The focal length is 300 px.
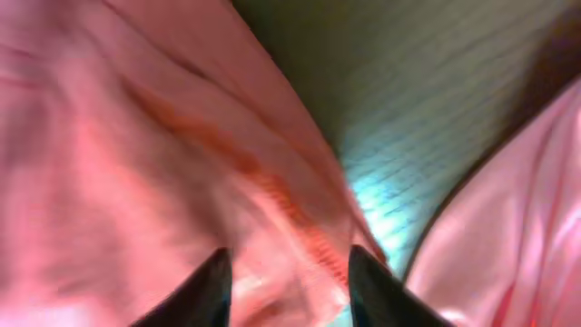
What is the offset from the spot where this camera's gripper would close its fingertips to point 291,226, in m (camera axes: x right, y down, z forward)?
(0.002, -0.013, 0.003)

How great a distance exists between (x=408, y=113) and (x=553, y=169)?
3.9 centimetres

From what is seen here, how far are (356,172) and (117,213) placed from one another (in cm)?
7.9

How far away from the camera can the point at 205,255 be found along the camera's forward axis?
0.102 meters

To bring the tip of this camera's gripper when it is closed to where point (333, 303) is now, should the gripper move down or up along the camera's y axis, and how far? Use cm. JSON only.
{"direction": "down", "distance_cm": 1.9}

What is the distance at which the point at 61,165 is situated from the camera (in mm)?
88

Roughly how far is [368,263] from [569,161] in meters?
0.056

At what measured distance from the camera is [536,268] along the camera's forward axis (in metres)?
0.079

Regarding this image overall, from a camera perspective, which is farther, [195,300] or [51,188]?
[51,188]

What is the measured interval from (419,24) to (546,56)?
0.120 feet

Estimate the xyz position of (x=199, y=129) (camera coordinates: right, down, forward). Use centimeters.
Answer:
(-2.6, -1.0, 8.7)

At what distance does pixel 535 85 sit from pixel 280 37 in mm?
73

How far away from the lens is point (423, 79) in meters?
0.083

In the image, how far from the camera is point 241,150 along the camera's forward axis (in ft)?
0.292

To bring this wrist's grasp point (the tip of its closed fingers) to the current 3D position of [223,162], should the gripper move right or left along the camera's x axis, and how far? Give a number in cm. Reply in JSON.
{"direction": "left", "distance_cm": 2.0}

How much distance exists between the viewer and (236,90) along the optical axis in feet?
0.273

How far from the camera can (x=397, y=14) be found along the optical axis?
0.076 metres

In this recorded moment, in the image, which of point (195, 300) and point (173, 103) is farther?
point (173, 103)

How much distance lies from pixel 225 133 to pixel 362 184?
4.7 centimetres

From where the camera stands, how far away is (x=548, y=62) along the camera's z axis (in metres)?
0.080

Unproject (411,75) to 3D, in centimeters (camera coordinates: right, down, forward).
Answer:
(3.5, -2.4, 8.3)

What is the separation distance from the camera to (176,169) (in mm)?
90

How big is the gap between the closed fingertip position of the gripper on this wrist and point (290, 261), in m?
0.010

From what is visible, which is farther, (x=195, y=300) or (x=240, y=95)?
(x=240, y=95)

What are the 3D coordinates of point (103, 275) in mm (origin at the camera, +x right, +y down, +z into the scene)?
(-62, 38, 98)
